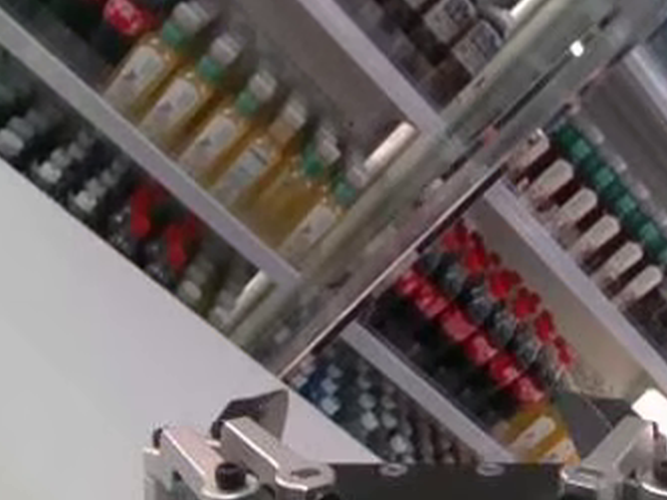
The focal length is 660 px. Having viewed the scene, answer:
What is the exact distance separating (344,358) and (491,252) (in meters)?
0.395

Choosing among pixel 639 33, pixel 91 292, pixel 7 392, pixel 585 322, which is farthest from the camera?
pixel 585 322

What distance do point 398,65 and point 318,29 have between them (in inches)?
11.28

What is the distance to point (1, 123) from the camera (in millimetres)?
1088

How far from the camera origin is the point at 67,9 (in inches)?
38.89

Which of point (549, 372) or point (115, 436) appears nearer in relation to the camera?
point (115, 436)

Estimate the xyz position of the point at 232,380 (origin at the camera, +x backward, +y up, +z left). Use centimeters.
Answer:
(-58.2, -11.2, 8.6)

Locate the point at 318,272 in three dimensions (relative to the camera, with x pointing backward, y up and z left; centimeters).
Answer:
(-110.9, -3.6, 2.2)

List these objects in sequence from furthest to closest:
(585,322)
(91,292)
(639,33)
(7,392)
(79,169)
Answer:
(585,322) > (79,169) > (639,33) > (91,292) > (7,392)

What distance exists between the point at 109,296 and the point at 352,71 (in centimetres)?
91.8

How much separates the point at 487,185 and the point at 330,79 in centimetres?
47.4

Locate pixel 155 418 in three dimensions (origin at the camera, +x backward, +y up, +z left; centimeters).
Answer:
(-46.9, -11.6, 12.1)

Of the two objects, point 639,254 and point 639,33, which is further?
point 639,254

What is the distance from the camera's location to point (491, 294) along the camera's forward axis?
1.207m

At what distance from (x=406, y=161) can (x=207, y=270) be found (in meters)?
0.425

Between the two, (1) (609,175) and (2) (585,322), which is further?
(2) (585,322)

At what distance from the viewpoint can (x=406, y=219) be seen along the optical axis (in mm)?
1011

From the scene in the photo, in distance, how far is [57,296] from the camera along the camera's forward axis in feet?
1.588

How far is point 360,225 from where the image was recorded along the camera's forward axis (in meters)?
1.093

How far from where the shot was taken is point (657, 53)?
3.664 feet

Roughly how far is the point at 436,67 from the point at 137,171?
21.85 inches

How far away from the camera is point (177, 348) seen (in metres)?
0.554

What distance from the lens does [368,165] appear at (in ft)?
3.893
